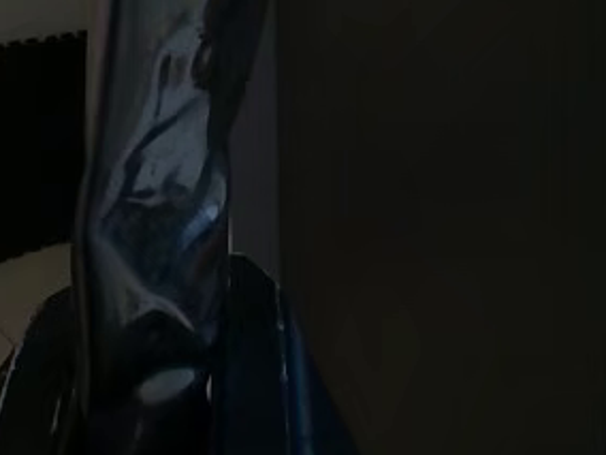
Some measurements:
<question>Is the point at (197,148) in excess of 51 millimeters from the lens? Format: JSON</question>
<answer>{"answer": true}</answer>
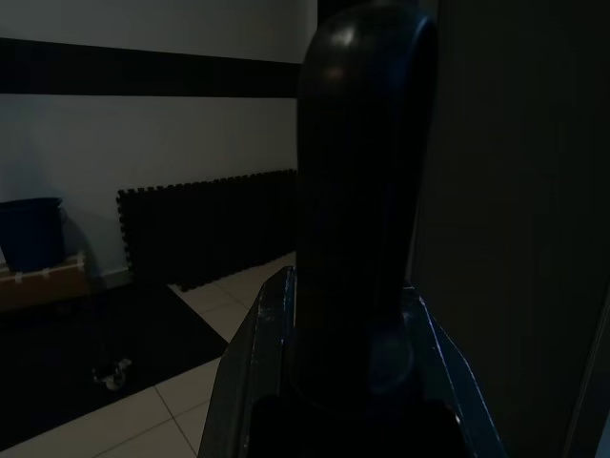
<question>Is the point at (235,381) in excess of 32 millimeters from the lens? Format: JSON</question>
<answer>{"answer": true}</answer>
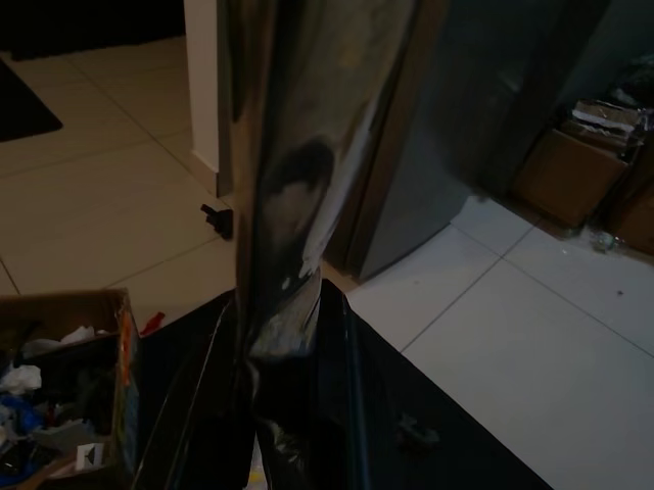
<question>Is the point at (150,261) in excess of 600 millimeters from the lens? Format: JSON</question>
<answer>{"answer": true}</answer>
